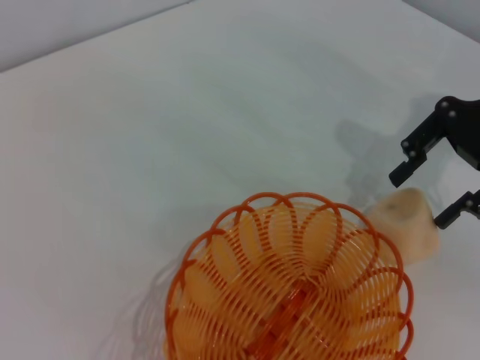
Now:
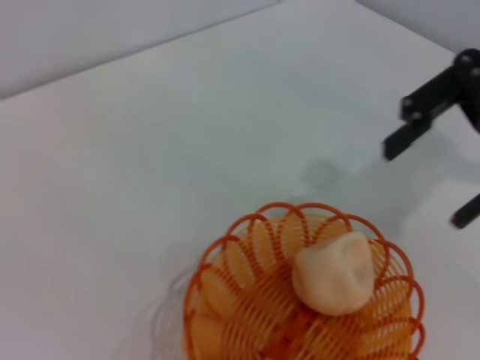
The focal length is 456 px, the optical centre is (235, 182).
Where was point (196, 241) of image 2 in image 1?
[180, 231]
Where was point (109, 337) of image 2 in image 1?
[89, 335]
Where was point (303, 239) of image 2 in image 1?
[291, 229]
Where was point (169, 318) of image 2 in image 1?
[152, 314]
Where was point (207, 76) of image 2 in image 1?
[192, 52]
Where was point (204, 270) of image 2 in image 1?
[188, 267]
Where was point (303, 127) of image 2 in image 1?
[292, 107]
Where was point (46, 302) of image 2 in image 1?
[21, 300]
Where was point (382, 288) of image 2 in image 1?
[371, 279]
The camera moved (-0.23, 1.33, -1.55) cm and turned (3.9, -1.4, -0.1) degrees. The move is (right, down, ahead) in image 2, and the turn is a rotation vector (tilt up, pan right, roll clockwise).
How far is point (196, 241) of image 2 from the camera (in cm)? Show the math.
Same point in image 1: (180, 231)
Lens distortion: small
Without the rotation = (180, 231) rotated by (-3.9, 1.4, 0.1) degrees = (191, 262)
Parallax in y = 262 - 241 = 21 px
Pixels from centre = 262 - 182 = 80 px
Depth = (focal length · move down - pixels from centre · move ahead) / parallax = (456 · 1.33 - 80 · (-1.55)) / 21 = (606.48 - (-124)) / 21 = 730.48 / 21 = 34.8 cm
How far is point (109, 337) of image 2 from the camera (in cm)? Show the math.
Same point in image 1: (89, 335)
Lens distortion: small
Without the rotation = (89, 335) rotated by (-3.9, 1.4, 0.1) degrees = (97, 369)
Parallax in y = 369 - 337 = 32 px
Pixels from centre = 369 - 182 = 187 px
Depth = (focal length · move down - pixels from centre · move ahead) / parallax = (456 · 1.33 - 187 · (-1.55)) / 32 = (606.48 - (-289.85)) / 32 = 896.33 / 32 = 28.0 cm
